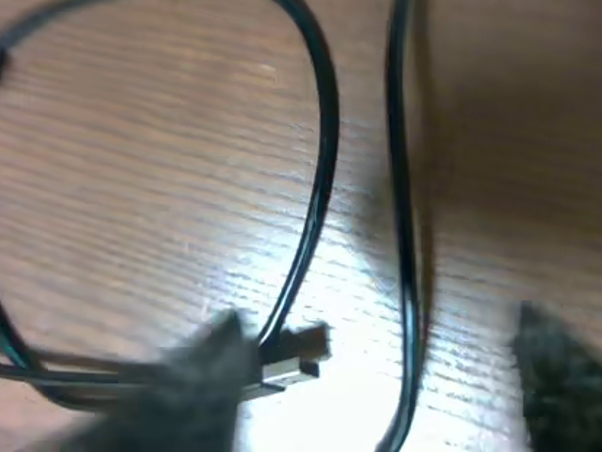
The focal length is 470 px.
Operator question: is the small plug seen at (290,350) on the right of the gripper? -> No
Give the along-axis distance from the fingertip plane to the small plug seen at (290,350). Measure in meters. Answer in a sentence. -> Moving straight along its axis, the tool tip reaches the level of the small plug seen at (290,350) after 0.038 meters.
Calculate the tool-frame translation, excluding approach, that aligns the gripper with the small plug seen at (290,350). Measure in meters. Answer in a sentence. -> In the gripper frame, pointing the fingers straight at the small plug seen at (290,350) calls for a shift of 0.024 meters to the left and 0.034 meters down.
